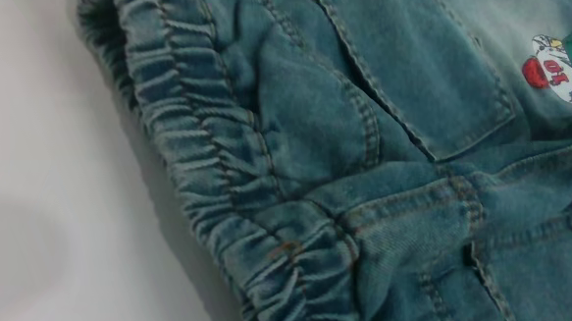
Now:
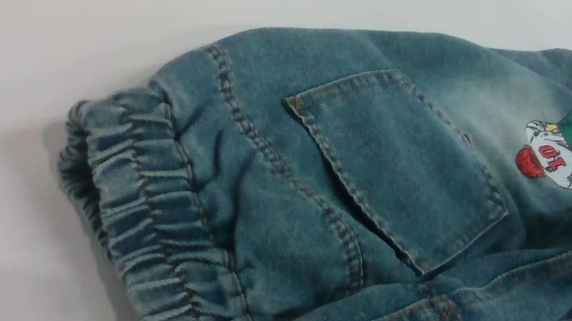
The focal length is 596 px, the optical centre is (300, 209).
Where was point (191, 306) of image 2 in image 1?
[219, 160]
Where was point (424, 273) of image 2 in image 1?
[436, 159]
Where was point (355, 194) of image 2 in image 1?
[370, 79]
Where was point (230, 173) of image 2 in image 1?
[249, 41]
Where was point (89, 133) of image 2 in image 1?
out of view
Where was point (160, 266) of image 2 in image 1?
[187, 118]
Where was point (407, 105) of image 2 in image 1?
[421, 0]
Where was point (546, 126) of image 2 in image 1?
[551, 41]
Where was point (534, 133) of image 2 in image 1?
[539, 46]
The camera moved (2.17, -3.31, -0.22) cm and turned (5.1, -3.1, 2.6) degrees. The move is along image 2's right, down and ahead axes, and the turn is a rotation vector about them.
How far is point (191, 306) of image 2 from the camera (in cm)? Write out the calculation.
Match in image 1: (219, 160)
Lens distortion: small
Without the rotation = (219, 160) rotated by (-5.1, 3.1, -2.6) degrees = (251, 216)
Disparity in y = 216 − 306 = -90 px
Pixels from centre = 216 − 209 = 7 px
Depth = (focal length × move down − pixels from centre × move ahead) / disparity = (596 × (-3.31) − 7 × (-0.22)) / (-90) = (-1972.76 − (-1.54)) / (-90) = -1971.22 / (-90) = 21.9 cm
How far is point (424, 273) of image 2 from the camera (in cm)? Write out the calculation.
Match in image 1: (436, 159)
Lens distortion: small
Without the rotation = (436, 159) rotated by (-5.1, 3.1, -2.6) degrees = (469, 205)
Disparity in y = 205 − 273 = -68 px
Pixels from centre = 205 − 209 = -4 px
Depth = (focal length × move down − pixels from centre × move ahead) / disparity = (596 × (-3.31) − (-4) × (-0.22)) / (-68) = (-1972.76 − 0.88) / (-68) = -1973.64 / (-68) = 29.0 cm
